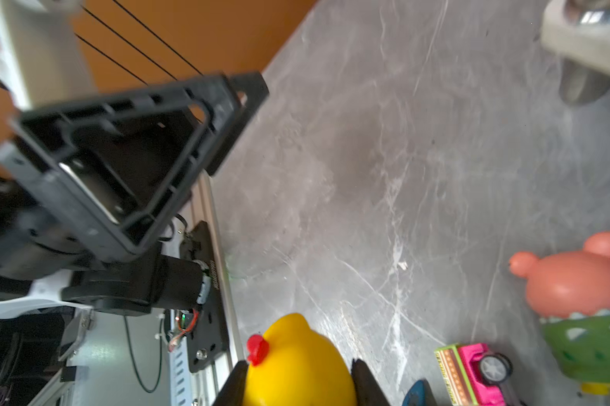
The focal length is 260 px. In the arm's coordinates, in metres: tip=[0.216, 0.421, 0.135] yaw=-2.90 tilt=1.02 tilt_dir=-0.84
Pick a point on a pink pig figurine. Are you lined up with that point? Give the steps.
Pink pig figurine: pixel (581, 281)
Spot straight below the gripper: (405, 354)
Error right in the image ≈ 0.098 m
Error up in the image ≈ 0.034 m
Image right, in the arm's axes = (cos(yaw), sin(yaw)) = (cos(-2.90), sin(-2.90)) = (-0.971, -0.239)
Image up, in the arm's axes = (-sin(yaw), cos(yaw)) = (0.239, -0.971)
Move = error right * image right + error up * image up = 0.098 * (-0.971, -0.239) + 0.034 * (0.239, -0.971) = (-0.087, -0.056) m
Target = tip + move = (0.216, 0.421) + (-0.087, -0.056) = (0.129, 0.365) m
Distance to move = sqrt((-0.087)^2 + (-0.056)^2) = 0.103 m
Lined up (within 0.02 m)? 0.103 >= 0.02, so no
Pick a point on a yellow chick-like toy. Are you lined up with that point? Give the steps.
Yellow chick-like toy: pixel (300, 401)
Spot straight below the gripper: (405, 354)
Error right in the image ≈ 0.016 m, after correcting for the viewing angle (in raw pixels, the point is left of the landing spot)
Error up in the image ≈ -0.004 m
Image right, in the arm's axes = (cos(yaw), sin(yaw)) = (cos(-2.90), sin(-2.90)) = (-0.971, -0.239)
Image up, in the arm's axes = (-sin(yaw), cos(yaw)) = (0.239, -0.971)
Move = error right * image right + error up * image up = 0.016 * (-0.971, -0.239) + (-0.004) * (0.239, -0.971) = (-0.016, 0.000) m
Target = tip + move = (0.216, 0.421) + (-0.016, 0.000) = (0.200, 0.421) m
Distance to move = sqrt((-0.016)^2 + 0.000^2) = 0.016 m
Lined up (within 0.02 m)? 0.016 < 0.02, so yes
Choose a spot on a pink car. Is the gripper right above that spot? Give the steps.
Pink car: pixel (480, 394)
Spot straight below the gripper: (405, 354)
Error right in the image ≈ 0.045 m
Error up in the image ≈ -0.017 m
Image right, in the arm's axes = (cos(yaw), sin(yaw)) = (cos(-2.90), sin(-2.90)) = (-0.971, -0.239)
Image up, in the arm's axes = (-sin(yaw), cos(yaw)) = (0.239, -0.971)
Move = error right * image right + error up * image up = 0.045 * (-0.971, -0.239) + (-0.017) * (0.239, -0.971) = (-0.048, 0.006) m
Target = tip + move = (0.216, 0.421) + (-0.048, 0.006) = (0.168, 0.427) m
Distance to move = sqrt((-0.048)^2 + 0.006^2) = 0.048 m
Lined up (within 0.02 m)? 0.048 >= 0.02, so no
